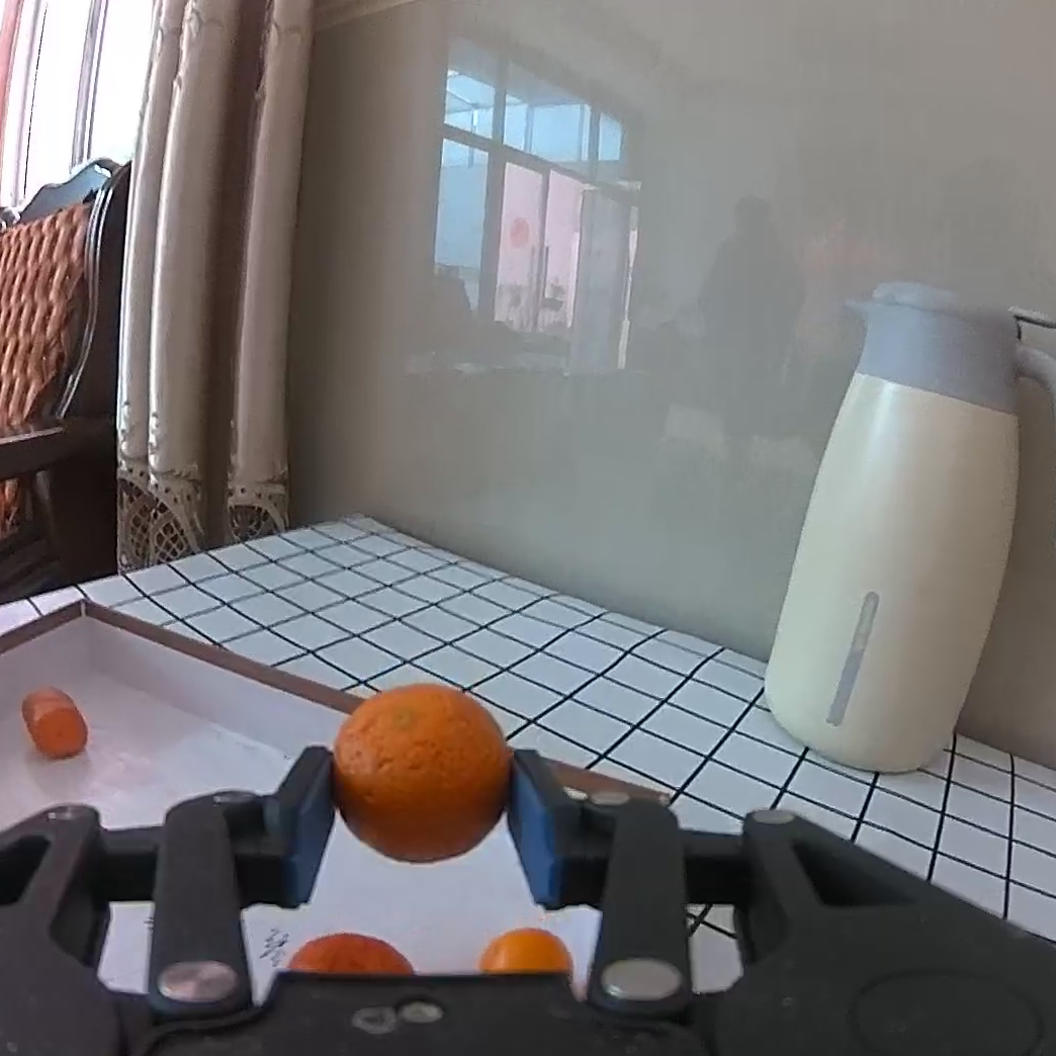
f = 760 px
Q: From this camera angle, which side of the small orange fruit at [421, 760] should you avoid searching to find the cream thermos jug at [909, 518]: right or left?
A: left
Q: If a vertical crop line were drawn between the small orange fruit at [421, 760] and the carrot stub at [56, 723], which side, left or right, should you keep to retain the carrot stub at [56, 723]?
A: left
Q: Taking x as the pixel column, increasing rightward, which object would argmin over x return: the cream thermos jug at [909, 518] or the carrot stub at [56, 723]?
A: the carrot stub
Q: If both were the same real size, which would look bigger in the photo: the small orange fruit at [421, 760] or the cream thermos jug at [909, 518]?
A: the small orange fruit
